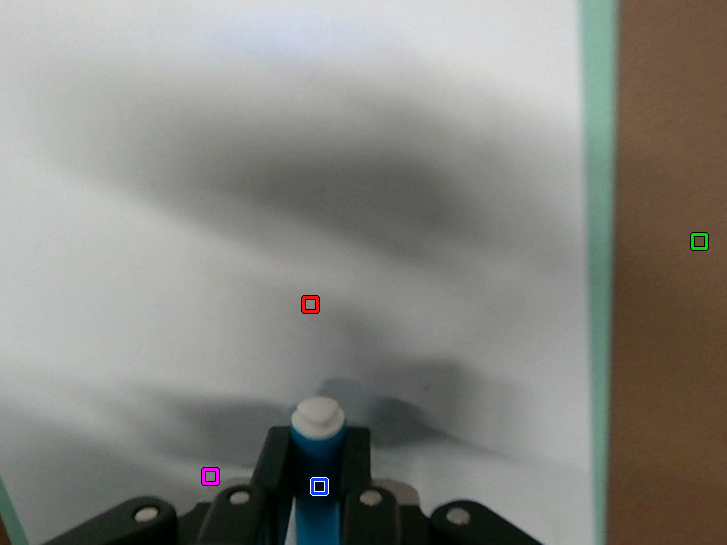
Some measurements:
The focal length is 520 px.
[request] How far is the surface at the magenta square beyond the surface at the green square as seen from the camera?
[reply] ~2.9cm
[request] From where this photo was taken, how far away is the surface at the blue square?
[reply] ~14.8cm
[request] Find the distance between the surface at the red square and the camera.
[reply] ~16.4cm
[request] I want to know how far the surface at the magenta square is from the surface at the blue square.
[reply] ~5.7cm
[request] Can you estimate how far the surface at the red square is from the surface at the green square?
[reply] ~11.9cm
